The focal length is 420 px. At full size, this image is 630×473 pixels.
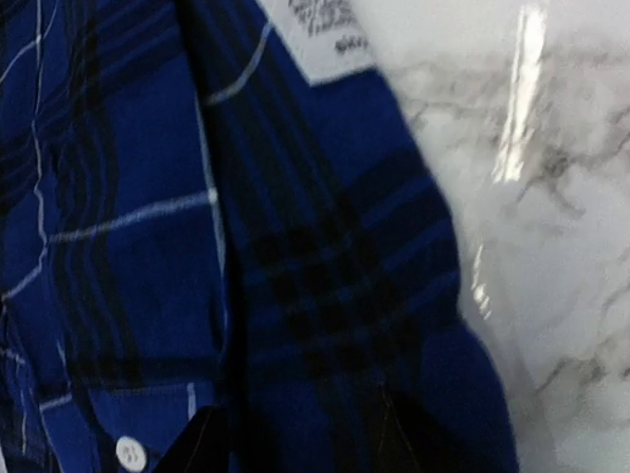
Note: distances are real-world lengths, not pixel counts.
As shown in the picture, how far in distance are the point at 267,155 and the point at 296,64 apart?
0.083 feet

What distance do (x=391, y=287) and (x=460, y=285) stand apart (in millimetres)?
16

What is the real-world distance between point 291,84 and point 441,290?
6.3 cm

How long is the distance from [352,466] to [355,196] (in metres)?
0.070

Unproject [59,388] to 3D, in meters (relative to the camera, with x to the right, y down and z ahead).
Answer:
(-0.102, 0.063, 0.141)

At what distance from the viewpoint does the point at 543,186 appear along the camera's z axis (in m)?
0.083

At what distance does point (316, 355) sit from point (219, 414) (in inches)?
1.14

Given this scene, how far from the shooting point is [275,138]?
10.7 cm

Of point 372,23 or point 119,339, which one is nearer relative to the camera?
point 372,23

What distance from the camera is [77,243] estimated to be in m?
0.129

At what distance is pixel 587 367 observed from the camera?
0.078m

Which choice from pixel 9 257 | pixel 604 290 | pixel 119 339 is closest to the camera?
pixel 604 290

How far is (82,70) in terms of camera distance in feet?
0.432

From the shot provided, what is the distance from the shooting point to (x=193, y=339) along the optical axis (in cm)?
11.3

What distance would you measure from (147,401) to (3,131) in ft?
0.545

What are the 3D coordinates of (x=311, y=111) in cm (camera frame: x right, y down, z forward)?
(-0.1, -3.1, 10.3)

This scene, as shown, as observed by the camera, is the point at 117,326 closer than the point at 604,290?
No

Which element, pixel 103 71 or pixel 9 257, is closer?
pixel 103 71

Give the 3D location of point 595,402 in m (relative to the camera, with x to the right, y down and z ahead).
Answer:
(0.064, 0.039, 0.077)

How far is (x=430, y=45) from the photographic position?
93 millimetres

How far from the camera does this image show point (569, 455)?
0.079m

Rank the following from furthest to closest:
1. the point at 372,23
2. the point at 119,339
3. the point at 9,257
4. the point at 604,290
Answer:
the point at 9,257, the point at 119,339, the point at 372,23, the point at 604,290

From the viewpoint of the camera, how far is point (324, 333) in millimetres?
104
